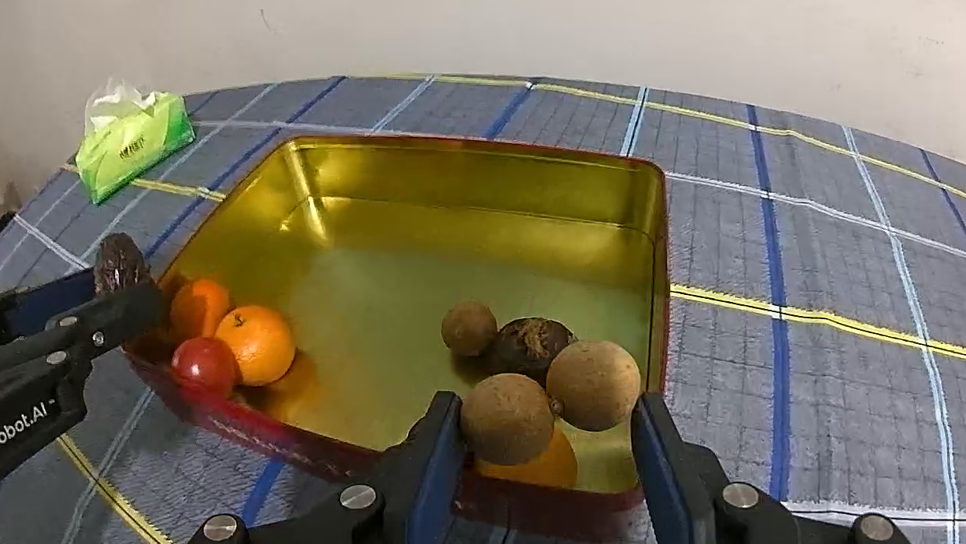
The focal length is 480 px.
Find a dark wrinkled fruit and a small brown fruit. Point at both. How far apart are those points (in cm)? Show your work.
Dark wrinkled fruit: pixel (525, 346), depth ≈ 19.0 cm
Small brown fruit: pixel (469, 325), depth ≈ 20.3 cm
Offset in the image plane ≈ 2.6 cm
Depth offset = 20.3 − 19.0 = 1.3 cm
Total distance = √(offset in the image plane² + depth offset²) = √(2.6² + 1.3²) = 2.9 cm
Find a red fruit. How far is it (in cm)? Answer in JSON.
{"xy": [206, 364], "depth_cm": 15.8}
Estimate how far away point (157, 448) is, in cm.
17.2
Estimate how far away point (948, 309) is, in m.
0.237
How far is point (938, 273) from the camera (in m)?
0.261
